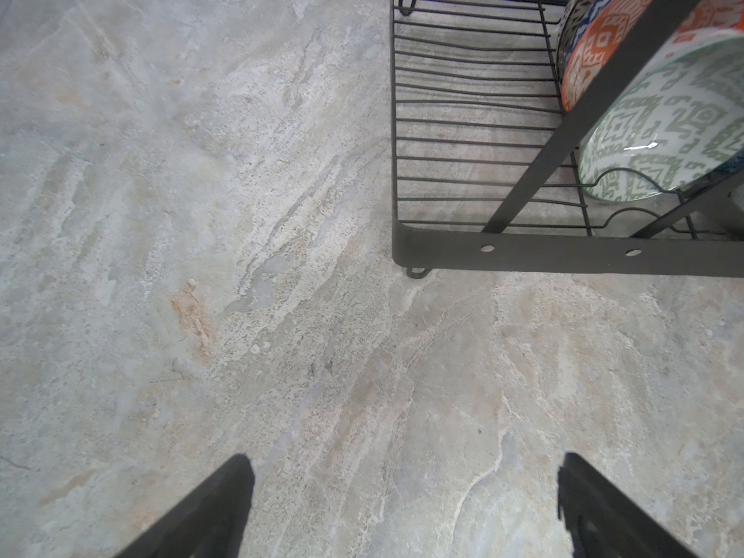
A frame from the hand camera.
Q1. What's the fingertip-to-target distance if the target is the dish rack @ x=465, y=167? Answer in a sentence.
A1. Distance is 9 inches.

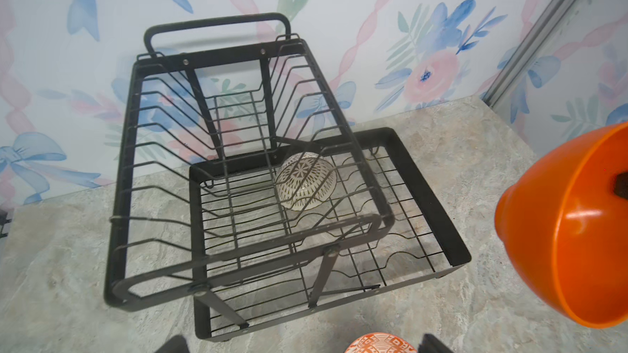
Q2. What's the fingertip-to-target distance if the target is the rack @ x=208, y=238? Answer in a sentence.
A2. Distance is 15 inches.

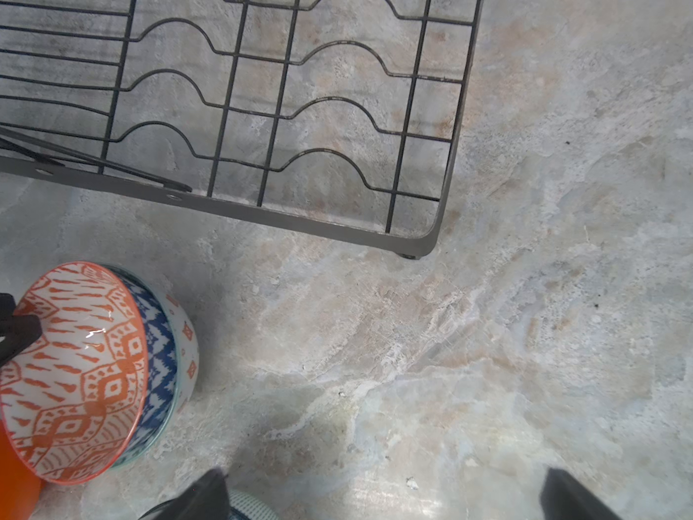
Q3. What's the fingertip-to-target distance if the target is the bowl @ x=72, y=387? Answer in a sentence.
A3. Distance is 10 inches.

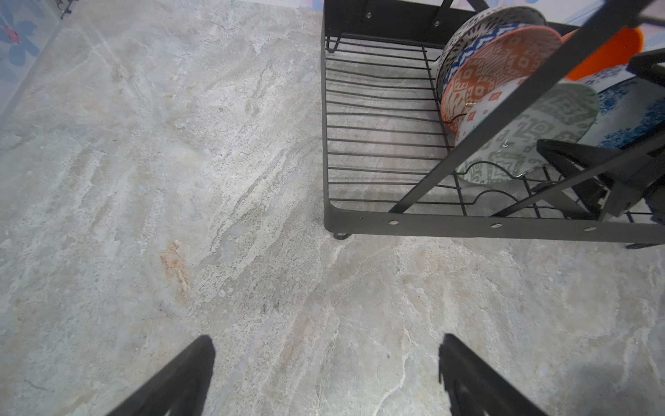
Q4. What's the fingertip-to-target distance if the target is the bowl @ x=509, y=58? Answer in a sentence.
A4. Distance is 12 inches.

